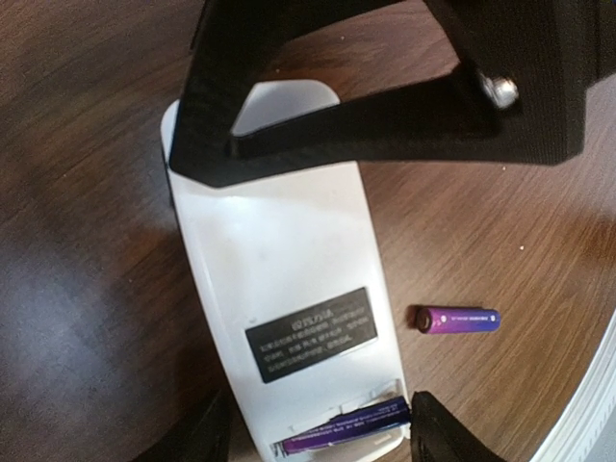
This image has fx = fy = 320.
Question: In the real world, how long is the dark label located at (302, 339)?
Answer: Probably 3.6 cm.

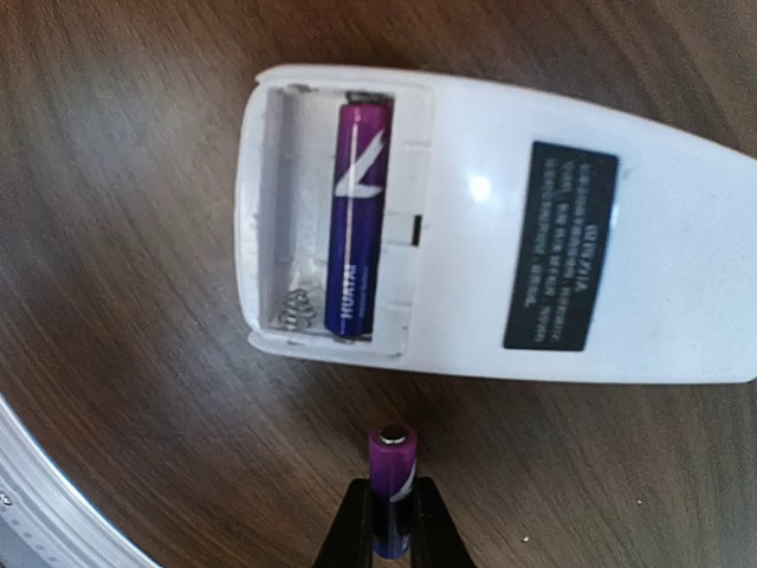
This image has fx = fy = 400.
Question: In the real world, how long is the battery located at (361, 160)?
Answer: Probably 4.2 cm.

